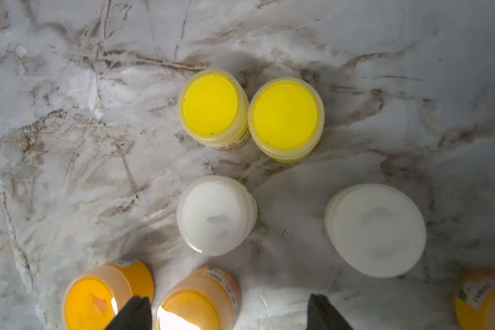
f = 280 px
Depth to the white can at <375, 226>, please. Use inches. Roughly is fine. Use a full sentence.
Looking through the camera, the white can at <375, 226> is about 4 in away.
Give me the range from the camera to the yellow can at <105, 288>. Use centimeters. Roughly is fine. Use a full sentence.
In camera coordinates, the yellow can at <105, 288> has a depth of 13 cm.
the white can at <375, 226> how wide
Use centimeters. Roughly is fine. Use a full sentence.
The white can at <375, 226> measures 3 cm across.
